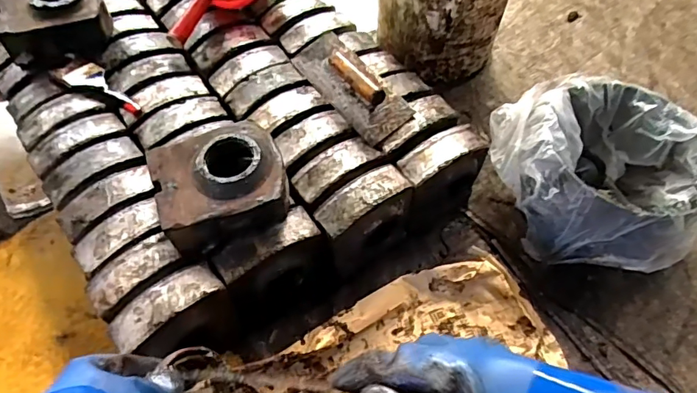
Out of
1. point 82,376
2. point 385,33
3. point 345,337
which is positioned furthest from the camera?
point 385,33

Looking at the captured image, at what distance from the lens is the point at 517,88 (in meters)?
1.108

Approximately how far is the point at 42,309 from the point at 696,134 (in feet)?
3.875

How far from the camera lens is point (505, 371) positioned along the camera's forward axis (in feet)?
0.975

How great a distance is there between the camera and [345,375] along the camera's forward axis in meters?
0.350

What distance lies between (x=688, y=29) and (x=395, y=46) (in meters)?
0.767

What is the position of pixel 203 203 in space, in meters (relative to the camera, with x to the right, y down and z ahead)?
(-0.204, 0.010, 0.675)

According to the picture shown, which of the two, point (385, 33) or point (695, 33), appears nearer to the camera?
point (385, 33)

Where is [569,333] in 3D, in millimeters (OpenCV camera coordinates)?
(374, 231, 815)

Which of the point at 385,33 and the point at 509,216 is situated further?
the point at 385,33

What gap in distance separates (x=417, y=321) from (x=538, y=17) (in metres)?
0.864

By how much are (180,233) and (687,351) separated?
825 mm

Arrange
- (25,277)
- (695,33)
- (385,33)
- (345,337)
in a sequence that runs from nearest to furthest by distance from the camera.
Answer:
(345,337) → (25,277) → (385,33) → (695,33)

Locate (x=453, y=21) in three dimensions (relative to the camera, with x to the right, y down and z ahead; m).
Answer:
(0.210, -0.349, 0.963)

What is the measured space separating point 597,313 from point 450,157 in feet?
1.242

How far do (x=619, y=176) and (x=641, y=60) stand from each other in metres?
0.396

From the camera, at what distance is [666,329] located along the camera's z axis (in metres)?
0.816

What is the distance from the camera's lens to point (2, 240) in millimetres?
924

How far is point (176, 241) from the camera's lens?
2.230ft

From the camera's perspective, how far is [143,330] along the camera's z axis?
644mm

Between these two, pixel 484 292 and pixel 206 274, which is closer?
pixel 206 274

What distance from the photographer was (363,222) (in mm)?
745

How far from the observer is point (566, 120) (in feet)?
2.751
